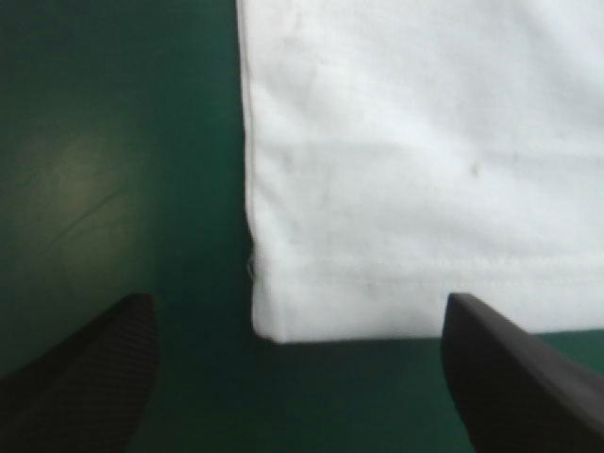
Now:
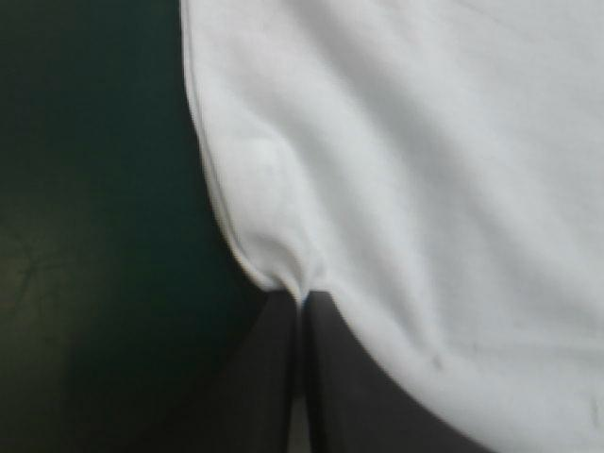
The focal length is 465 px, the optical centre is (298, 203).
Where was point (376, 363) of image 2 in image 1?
on the gripper
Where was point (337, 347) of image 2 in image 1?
on the gripper
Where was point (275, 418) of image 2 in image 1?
on the gripper
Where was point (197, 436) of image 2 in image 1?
on the gripper
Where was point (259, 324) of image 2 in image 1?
on the gripper
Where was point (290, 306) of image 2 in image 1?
on the gripper
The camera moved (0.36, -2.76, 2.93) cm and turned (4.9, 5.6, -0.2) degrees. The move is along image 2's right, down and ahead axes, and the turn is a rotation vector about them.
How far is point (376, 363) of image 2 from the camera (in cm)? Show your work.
Same point in image 1: it moves with the camera, so can't triangulate
Depth by eye ≈ 8.4 cm
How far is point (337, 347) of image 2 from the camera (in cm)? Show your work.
Same point in image 1: it moves with the camera, so can't triangulate
Depth by eye ≈ 8.9 cm
